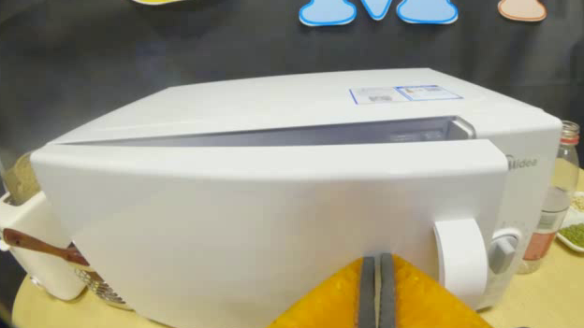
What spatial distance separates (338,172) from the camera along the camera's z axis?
0.438 ft

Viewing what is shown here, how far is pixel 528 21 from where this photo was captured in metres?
0.504

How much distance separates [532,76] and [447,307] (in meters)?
0.779

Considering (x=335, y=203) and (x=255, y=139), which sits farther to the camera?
(x=255, y=139)

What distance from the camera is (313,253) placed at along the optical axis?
15.6 centimetres

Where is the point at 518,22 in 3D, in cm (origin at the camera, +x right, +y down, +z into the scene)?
(55.9, -40.8, 51.1)

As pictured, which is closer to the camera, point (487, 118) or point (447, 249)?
point (447, 249)

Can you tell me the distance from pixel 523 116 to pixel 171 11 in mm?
664

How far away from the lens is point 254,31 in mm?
570

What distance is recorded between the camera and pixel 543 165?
15.3 cm

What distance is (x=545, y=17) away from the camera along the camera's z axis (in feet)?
1.598

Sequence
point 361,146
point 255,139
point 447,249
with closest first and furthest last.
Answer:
point 447,249 → point 361,146 → point 255,139

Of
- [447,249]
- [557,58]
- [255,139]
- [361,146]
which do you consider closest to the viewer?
[447,249]

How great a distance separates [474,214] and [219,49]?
0.600 meters

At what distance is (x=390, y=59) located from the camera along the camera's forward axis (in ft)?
1.922

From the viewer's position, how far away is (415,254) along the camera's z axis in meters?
0.148

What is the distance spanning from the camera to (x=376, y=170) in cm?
13.1

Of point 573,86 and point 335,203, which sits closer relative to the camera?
point 335,203

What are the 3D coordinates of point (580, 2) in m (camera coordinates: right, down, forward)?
(0.824, -0.543, 0.432)

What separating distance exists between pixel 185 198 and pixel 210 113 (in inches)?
3.86

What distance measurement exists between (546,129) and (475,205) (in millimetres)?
85

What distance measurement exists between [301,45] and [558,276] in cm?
66.8

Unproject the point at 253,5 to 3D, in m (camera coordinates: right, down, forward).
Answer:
(-0.105, -0.369, 0.546)
